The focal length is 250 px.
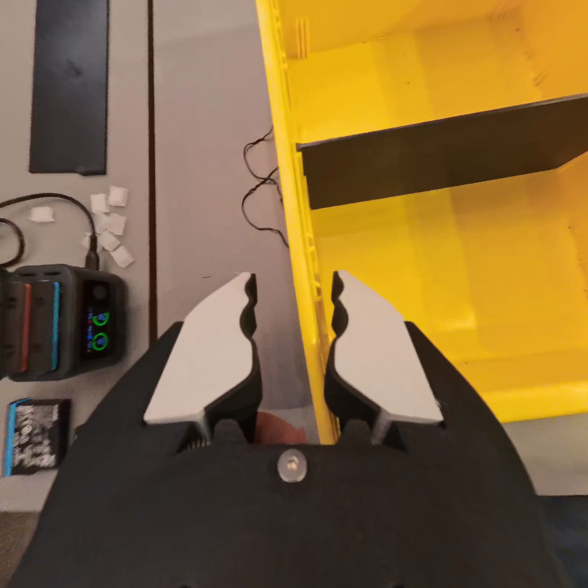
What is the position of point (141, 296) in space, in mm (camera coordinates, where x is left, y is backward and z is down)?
(129, -209, 2)

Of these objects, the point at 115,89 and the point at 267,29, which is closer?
the point at 267,29

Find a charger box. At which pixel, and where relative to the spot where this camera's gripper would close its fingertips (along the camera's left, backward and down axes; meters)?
[63,321], offset (0.149, -0.017, 0.028)

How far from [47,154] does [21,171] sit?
0.093 feet

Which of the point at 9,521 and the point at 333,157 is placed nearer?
the point at 333,157

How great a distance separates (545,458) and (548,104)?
21.5cm

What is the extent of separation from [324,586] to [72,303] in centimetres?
19.8

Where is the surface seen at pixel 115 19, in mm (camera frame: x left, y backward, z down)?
(166, -229, -255)

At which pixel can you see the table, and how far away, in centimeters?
[206, 127], 20.7 centimeters

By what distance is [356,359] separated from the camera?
76 millimetres

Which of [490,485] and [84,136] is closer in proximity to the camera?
[490,485]

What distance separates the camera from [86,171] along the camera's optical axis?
21.8 cm

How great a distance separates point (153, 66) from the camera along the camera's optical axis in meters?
0.23

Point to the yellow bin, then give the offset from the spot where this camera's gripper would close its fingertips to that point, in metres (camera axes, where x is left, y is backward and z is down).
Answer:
(296,222), offset (-0.001, 0.046, -0.018)

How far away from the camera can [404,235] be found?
0.18 metres

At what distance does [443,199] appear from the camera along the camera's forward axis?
0.18 meters

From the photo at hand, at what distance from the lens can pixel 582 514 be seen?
187 mm

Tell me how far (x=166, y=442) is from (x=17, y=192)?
11.96 inches

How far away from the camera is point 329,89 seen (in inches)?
7.79

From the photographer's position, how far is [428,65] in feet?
0.63
